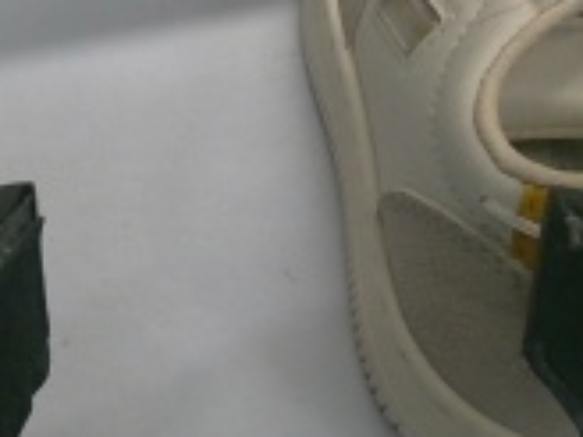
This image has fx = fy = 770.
Relative to the camera, pixel 268,179 sits at a depth of 17.0 cm.
Relative to the camera, pixel 232,154 sits at a depth of 17.1 cm.
Relative to the camera, pixel 232,335 sits at a depth of 14.9 cm.
Relative to the camera, pixel 471,55 sits at a depth of 12.4 cm.
Relative to the camera, pixel 143,257 sits at a depth of 15.2 cm.
